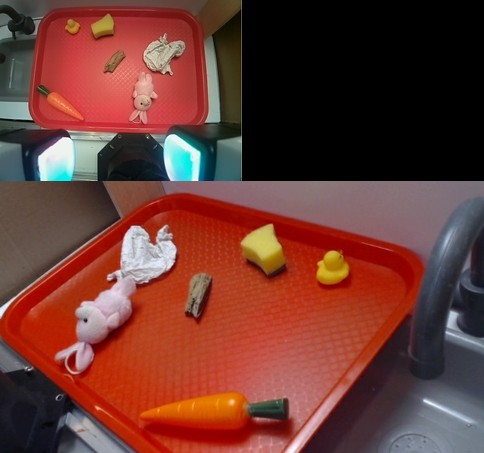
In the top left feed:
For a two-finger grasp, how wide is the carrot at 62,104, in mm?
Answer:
approximately 27 mm
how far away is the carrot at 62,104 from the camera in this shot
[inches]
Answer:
approximately 10.5 in
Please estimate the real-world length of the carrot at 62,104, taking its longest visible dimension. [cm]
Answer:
approximately 12.3 cm
